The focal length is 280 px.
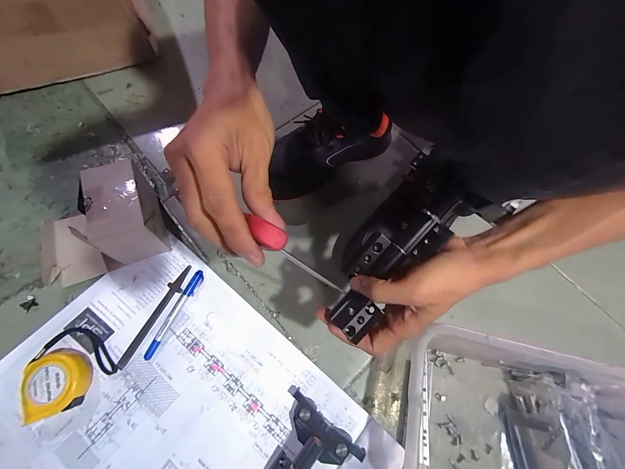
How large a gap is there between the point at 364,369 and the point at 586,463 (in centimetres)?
25.6

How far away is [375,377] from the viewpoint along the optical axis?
393 mm

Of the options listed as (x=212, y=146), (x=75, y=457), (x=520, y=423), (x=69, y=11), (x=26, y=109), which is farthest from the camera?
(x=26, y=109)

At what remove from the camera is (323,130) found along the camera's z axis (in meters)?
0.40

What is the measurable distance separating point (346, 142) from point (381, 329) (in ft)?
0.90

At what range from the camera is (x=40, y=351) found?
35.0 cm

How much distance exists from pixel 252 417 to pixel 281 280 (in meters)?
0.18

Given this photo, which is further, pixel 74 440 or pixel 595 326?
pixel 595 326

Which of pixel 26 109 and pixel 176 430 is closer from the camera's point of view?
pixel 176 430

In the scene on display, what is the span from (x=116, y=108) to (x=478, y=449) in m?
0.79

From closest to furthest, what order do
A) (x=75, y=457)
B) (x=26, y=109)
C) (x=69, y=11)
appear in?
(x=75, y=457), (x=69, y=11), (x=26, y=109)

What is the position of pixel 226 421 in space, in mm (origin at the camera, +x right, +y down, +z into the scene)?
(-107, 235, 353)

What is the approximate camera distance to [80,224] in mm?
427

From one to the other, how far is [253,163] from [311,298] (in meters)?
0.27

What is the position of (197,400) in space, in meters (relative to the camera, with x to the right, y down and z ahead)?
(-0.147, 0.212, 0.359)

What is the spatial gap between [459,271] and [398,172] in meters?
0.33

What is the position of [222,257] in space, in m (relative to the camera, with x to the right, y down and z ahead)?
(-0.141, 0.036, 0.439)

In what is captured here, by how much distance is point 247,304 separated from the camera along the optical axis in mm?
414

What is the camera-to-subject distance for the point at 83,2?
44.8 centimetres

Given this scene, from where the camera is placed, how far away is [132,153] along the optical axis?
1.615 ft

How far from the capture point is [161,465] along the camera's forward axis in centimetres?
32.9

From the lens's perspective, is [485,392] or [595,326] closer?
[485,392]

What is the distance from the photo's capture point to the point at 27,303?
375mm
